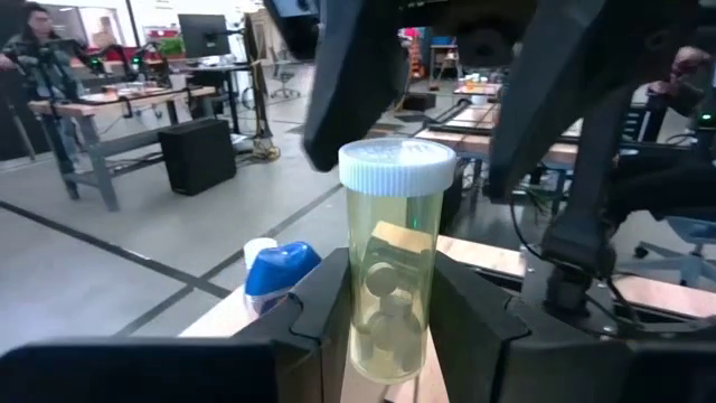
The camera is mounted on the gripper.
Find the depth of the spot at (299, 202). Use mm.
Close to 3066 mm.
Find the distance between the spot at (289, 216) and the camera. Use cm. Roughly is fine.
Roughly 280 cm from the viewpoint.
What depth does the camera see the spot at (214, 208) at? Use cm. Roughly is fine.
294 cm, roughly.
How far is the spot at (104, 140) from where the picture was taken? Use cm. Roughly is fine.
Somewhere near 293 cm.
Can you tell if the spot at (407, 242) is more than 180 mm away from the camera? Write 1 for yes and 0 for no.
0
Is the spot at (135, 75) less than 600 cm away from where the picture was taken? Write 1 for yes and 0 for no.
1
